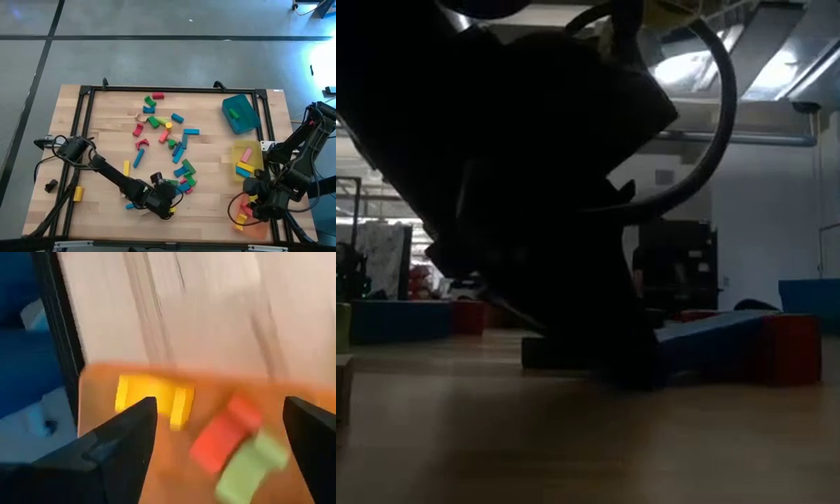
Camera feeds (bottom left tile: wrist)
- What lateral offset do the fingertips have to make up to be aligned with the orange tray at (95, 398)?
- Left by 0.092 m.
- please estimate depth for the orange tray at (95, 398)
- 0.206 m.
